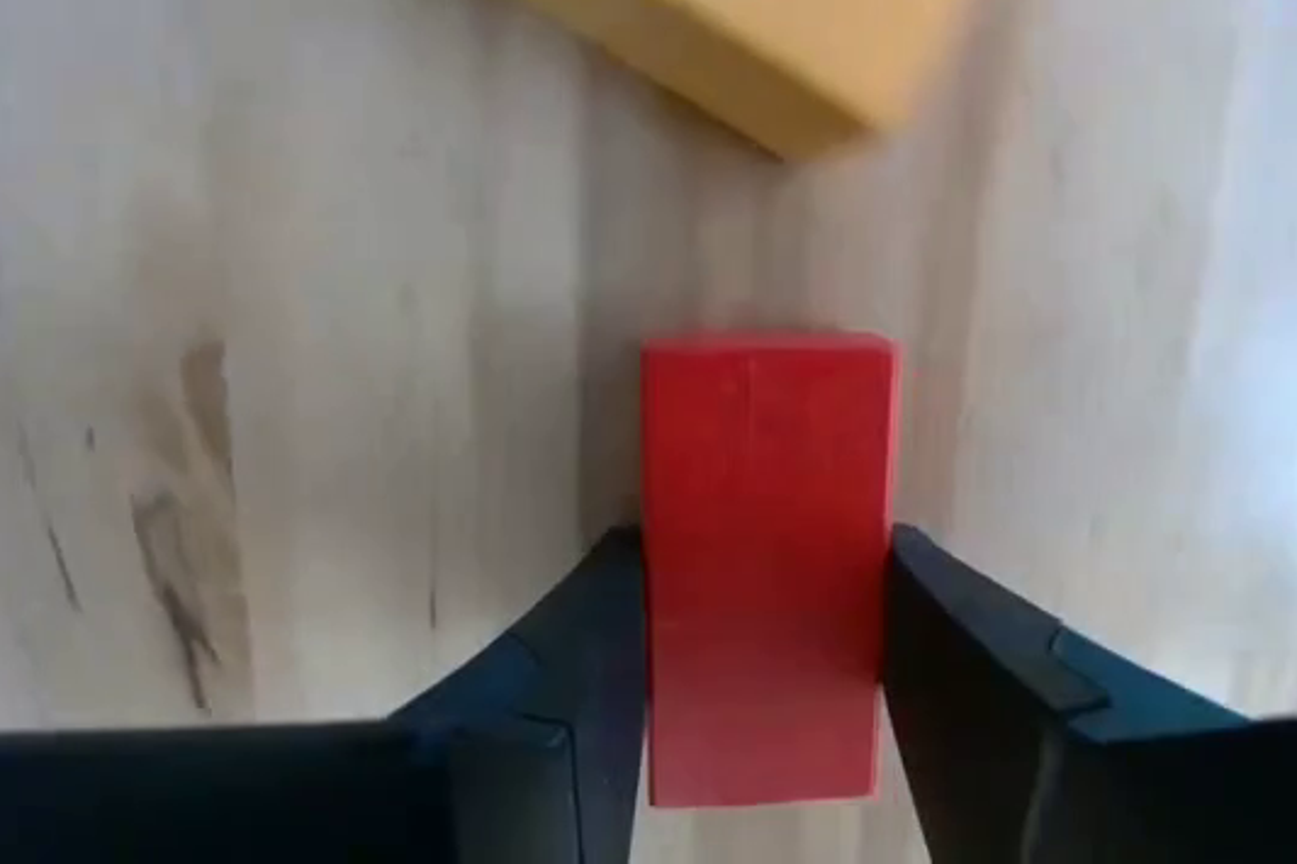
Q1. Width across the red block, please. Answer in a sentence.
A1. I'd estimate 28 millimeters.

